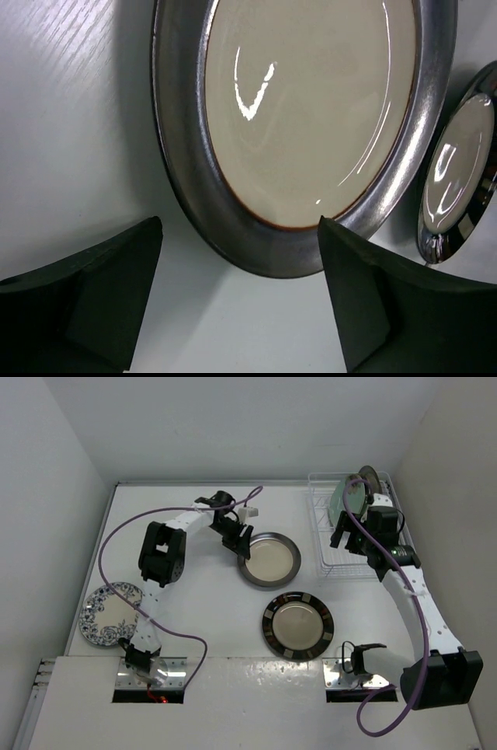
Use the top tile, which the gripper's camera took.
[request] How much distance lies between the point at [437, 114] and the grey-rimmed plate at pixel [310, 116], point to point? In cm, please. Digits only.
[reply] 11.9
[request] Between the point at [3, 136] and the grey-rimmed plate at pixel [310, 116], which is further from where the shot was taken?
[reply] grey-rimmed plate at pixel [310, 116]
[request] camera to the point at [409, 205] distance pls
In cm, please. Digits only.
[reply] 31.1
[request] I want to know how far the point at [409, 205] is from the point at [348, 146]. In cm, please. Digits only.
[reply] 14.9
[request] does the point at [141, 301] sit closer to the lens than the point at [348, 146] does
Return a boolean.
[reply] true
